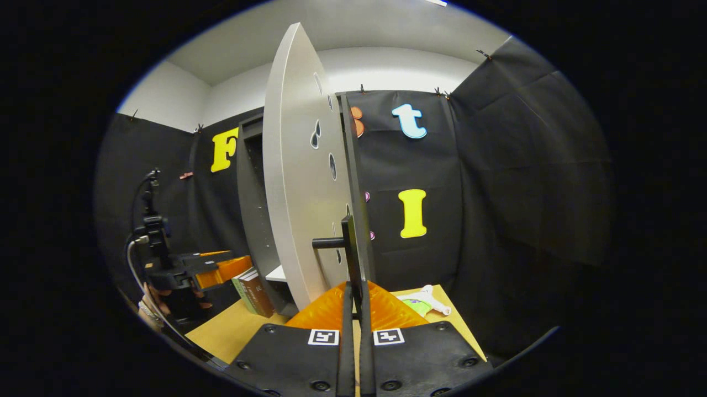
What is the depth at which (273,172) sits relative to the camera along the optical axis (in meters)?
0.100

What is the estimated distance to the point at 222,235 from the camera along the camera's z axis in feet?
2.706

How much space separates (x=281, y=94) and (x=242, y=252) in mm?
1033

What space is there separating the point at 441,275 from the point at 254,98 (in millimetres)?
1833

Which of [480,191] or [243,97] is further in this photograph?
[243,97]

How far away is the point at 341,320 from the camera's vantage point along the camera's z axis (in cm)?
7.4

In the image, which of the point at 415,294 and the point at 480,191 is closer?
the point at 415,294

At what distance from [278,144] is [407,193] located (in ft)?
2.741

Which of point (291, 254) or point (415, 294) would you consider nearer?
point (291, 254)

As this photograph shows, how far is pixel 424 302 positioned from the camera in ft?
1.794

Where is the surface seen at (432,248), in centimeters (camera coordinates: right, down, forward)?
(44.1, 29.0, 89.4)

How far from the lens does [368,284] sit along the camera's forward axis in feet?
0.393

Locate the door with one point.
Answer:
(298, 182)

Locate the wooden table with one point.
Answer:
(221,331)

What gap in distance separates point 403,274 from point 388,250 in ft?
0.682

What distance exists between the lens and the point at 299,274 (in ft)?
0.345

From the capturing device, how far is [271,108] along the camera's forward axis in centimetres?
9.8

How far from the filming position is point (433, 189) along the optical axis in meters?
0.868

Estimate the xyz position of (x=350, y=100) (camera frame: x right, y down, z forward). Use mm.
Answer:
(-24, -679, 860)
